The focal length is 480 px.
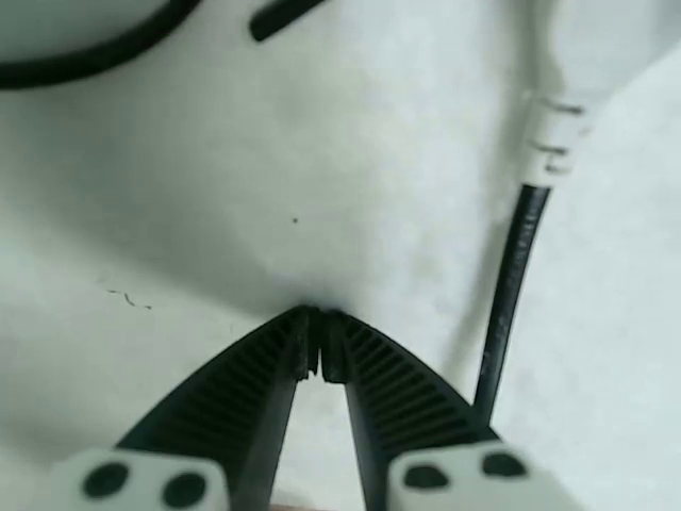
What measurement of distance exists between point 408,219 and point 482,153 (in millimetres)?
29

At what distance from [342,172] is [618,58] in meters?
0.072

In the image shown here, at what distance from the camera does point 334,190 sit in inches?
5.60

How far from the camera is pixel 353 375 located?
0.108 m

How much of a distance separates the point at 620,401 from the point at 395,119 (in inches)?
5.69

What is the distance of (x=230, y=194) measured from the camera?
0.145 m

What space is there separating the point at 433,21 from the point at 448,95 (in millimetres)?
18

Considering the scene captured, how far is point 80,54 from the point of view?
0.405ft

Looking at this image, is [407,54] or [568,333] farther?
[568,333]

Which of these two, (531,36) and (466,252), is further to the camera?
(466,252)

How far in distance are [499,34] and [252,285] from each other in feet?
0.343

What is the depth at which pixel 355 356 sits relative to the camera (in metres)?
0.115

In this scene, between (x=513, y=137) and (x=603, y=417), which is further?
(x=603, y=417)

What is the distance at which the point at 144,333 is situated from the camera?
179 millimetres

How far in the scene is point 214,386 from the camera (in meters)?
0.100

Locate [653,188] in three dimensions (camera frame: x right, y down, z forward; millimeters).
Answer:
(87, -16, 133)

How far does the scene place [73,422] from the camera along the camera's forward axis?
0.674ft

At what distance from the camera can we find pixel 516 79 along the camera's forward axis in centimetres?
12.1

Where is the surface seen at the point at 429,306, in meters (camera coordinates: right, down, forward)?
(0.033, 0.020, 0.166)

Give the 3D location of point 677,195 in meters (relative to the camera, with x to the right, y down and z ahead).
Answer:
(0.094, -0.015, 0.133)
